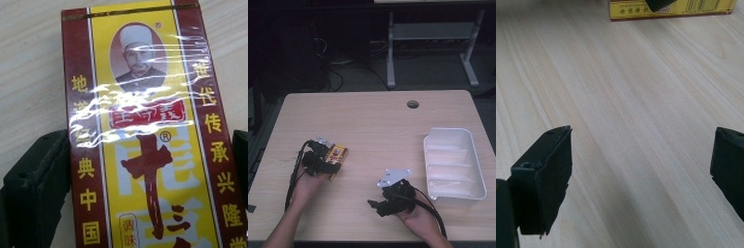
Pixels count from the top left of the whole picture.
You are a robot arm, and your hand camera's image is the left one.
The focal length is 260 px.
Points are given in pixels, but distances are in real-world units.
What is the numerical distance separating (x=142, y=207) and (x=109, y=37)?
59mm

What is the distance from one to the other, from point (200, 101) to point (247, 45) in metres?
0.068

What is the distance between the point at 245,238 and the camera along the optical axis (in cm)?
7.4

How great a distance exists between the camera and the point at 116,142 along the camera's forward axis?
0.272 ft

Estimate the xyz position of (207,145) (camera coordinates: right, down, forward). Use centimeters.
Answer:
(2.7, 0.7, 8.2)

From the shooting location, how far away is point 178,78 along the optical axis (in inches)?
3.49

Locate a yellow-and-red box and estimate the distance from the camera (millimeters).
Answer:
[149, 145], 83 millimeters

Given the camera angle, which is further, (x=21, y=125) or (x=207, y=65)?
(x=21, y=125)

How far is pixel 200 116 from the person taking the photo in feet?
0.279

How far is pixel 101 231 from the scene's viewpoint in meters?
0.076

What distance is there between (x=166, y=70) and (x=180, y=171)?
0.034 m

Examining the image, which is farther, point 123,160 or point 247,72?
point 247,72

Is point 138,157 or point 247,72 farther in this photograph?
point 247,72

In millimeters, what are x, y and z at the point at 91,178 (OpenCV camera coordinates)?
(-10, 17, 80)

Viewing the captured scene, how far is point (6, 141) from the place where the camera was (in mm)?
123

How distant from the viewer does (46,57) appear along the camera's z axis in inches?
5.29

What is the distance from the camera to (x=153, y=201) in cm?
7.8
